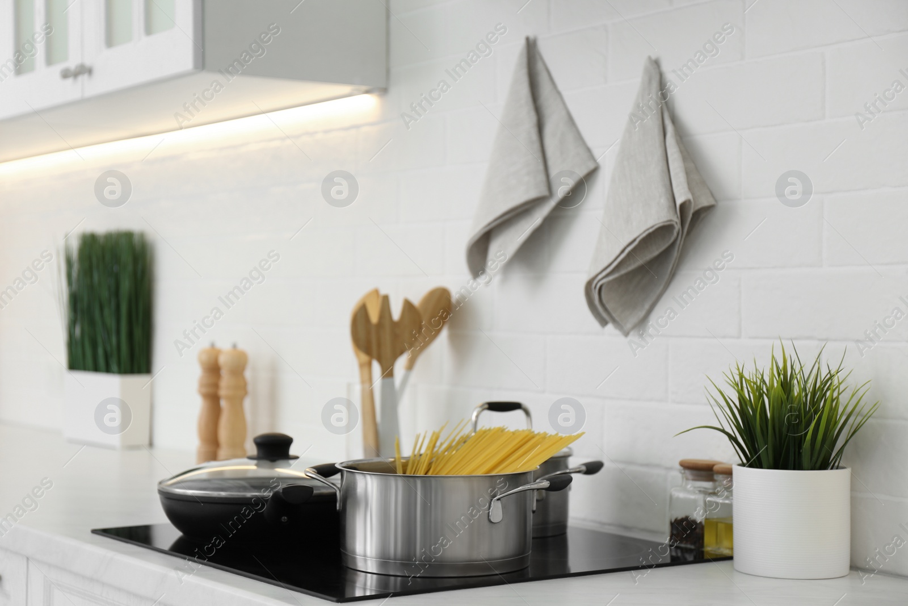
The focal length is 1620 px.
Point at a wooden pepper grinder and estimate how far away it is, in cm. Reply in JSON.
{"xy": [209, 404], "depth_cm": 281.6}
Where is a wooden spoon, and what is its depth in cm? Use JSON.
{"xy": [366, 366], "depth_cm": 245.4}
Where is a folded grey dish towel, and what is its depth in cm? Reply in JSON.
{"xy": [644, 213], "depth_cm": 204.6}
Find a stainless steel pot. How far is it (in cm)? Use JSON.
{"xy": [434, 519], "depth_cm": 181.0}
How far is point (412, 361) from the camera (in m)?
2.442
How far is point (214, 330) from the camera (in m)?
2.922
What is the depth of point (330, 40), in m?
2.441
